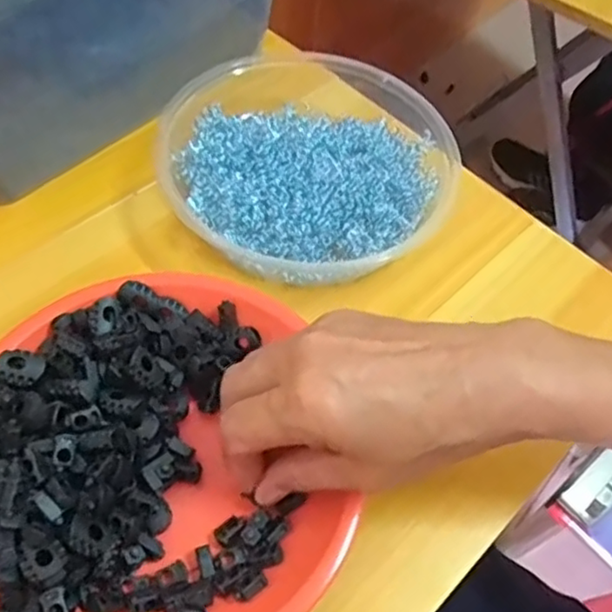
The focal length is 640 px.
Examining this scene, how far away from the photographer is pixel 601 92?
3.808 ft

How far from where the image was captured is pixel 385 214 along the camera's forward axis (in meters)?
0.40

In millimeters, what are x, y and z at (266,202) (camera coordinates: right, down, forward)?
(-25, -64, 396)

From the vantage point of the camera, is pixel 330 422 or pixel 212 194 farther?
pixel 212 194

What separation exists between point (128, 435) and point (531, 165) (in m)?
1.04

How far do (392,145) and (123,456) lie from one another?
0.26 m

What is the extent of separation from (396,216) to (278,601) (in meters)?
0.23

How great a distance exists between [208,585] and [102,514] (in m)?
0.06

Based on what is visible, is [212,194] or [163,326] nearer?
[163,326]

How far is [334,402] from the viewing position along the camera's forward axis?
24.9cm

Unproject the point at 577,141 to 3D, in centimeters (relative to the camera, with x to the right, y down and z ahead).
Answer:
(54.0, -32.7, 126.6)

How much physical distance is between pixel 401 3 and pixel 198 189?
49.91 inches

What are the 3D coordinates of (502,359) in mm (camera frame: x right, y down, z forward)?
(79, 21, 255)

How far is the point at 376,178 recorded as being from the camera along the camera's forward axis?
40.8 cm

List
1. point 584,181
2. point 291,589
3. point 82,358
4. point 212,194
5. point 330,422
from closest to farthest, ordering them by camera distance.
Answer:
point 330,422 < point 291,589 < point 82,358 < point 212,194 < point 584,181

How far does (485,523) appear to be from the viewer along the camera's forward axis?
32.7cm

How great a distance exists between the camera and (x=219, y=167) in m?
0.40

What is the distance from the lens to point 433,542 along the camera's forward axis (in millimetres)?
326

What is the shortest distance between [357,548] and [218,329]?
0.444 feet

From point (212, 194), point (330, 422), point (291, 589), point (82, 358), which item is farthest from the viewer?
point (212, 194)

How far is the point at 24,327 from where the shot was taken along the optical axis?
1.088 ft

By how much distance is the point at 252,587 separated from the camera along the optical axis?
0.28 meters

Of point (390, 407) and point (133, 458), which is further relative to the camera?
point (133, 458)
